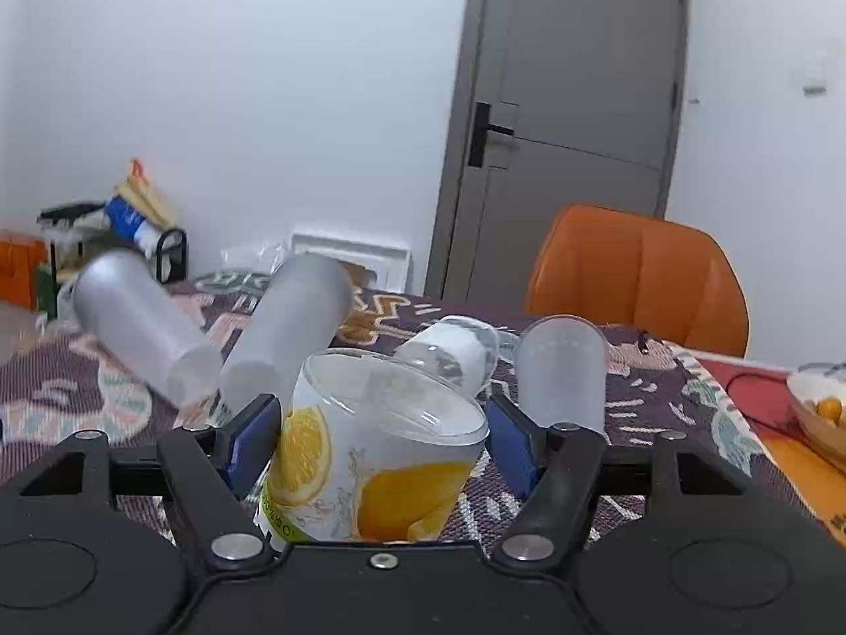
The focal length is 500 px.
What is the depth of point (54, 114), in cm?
184.7
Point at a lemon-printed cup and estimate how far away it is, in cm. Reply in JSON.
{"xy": [378, 447], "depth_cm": 10.6}
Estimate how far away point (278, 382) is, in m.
0.319
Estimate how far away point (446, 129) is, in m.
1.716
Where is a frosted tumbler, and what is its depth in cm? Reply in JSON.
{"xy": [120, 303], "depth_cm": 36.1}
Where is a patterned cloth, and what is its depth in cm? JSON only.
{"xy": [64, 387], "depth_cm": 32.6}
